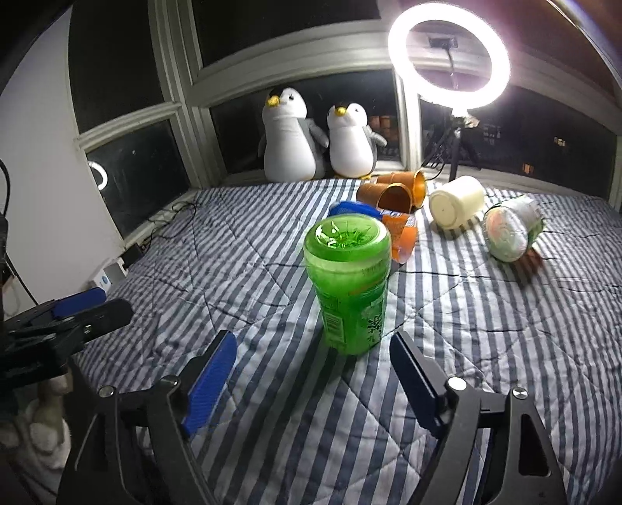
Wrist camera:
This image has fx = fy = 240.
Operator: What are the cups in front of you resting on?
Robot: A striped quilted cloth
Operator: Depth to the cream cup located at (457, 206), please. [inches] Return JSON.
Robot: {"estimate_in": 12.6}
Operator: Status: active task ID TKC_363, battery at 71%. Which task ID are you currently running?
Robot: The active task ID is TKC_363.
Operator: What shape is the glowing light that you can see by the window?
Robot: It is shaped like a ring.
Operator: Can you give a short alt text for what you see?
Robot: A robot gripper faces a green container on striped fabric, with tipped cups and two toy penguins behind it.
